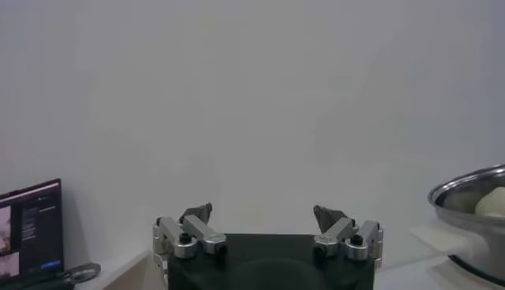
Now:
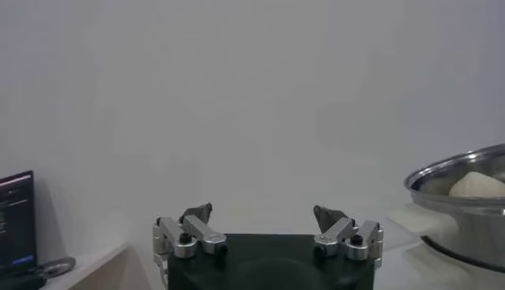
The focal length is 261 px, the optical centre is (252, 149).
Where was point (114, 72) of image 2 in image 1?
[137, 85]
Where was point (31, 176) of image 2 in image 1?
[58, 183]
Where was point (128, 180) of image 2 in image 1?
[149, 189]
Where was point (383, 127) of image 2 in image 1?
[403, 138]
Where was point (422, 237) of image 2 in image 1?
[450, 256]
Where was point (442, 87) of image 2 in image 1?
[464, 97]
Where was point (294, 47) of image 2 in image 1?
[313, 60]
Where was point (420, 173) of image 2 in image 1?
[444, 187]
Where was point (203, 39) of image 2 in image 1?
[223, 53]
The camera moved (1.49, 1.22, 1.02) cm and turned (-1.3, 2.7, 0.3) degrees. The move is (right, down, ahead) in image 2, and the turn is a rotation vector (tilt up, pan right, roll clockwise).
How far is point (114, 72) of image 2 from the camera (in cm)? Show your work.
In image 1: (137, 85)
Lens distortion: small
Corrected for the turn = (137, 85) rotated by (1.3, -2.7, -0.3) degrees = (121, 78)
Disparity in x = 121 - 114 = 7 px, too small to triangulate
Depth ≈ 65.4 cm
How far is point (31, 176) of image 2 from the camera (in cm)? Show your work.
In image 1: (58, 183)
Lens distortion: small
Corrected for the turn = (58, 183) rotated by (1.3, -2.7, -0.3) degrees = (39, 179)
Disparity in x = 39 - 31 = 8 px, too small to triangulate
Depth ≈ 66.2 cm
